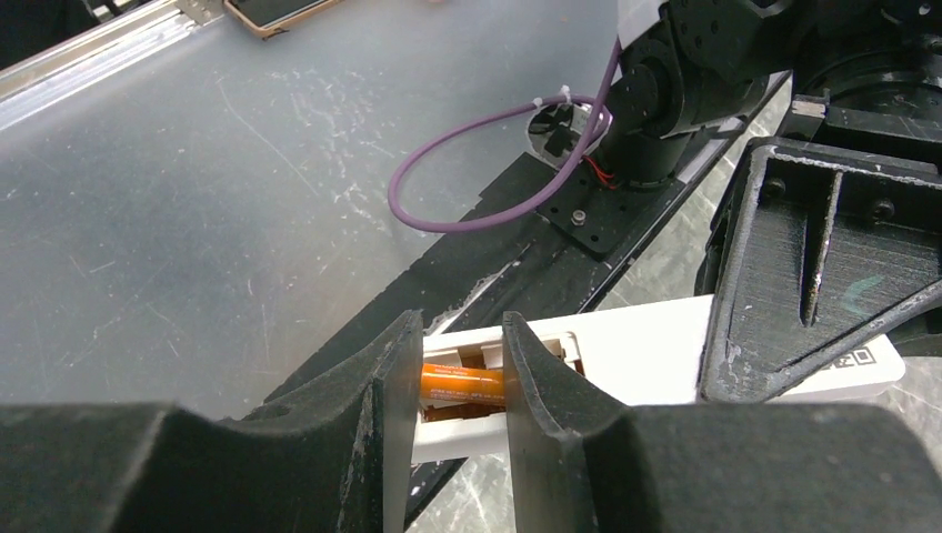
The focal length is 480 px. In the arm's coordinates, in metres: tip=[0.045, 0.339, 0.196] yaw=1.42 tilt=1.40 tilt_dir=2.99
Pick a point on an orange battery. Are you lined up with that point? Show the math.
Orange battery: pixel (452, 383)
Spot straight below the gripper: (461, 332)
Offset right in the image: about -0.002 m
Offset up in the image: about -0.020 m
Image right, in the arm's axes = (cos(yaw), sin(yaw)) = (cos(1.42), sin(1.42)) = (0.150, 0.989)
Image up, in the arm's axes = (-sin(yaw), cos(yaw)) = (-0.989, 0.150)
Move = offset right * image right + offset up * image up = -0.002 * (0.150, 0.989) + (-0.020) * (-0.989, 0.150) = (0.019, -0.005) m
Goal = tip + move = (0.045, 0.339) + (0.019, -0.005) = (0.064, 0.334) m
Length of the move = sqrt(0.019^2 + (-0.005)^2) = 0.01965 m
Lined up (within 0.02 m)? 0.01965 < 0.02, so yes
